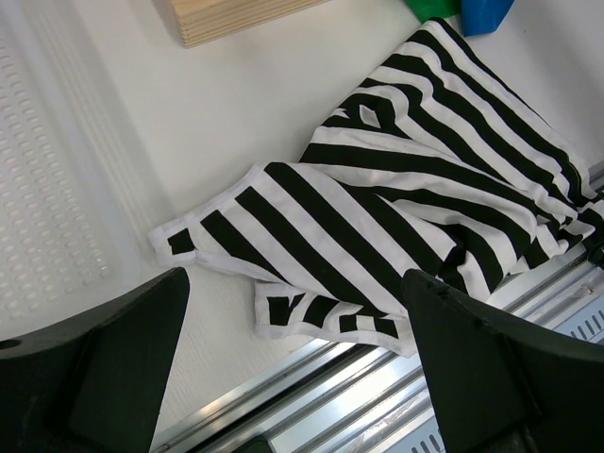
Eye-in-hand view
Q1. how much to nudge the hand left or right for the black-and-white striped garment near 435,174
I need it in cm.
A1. Right 12.1 cm.

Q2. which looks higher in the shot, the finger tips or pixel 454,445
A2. The finger tips.

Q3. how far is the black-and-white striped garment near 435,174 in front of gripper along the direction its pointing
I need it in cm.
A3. 17.5 cm.

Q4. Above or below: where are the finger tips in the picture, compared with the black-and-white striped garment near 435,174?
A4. Below.

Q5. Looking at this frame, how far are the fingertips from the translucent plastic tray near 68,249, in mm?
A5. 281 mm.

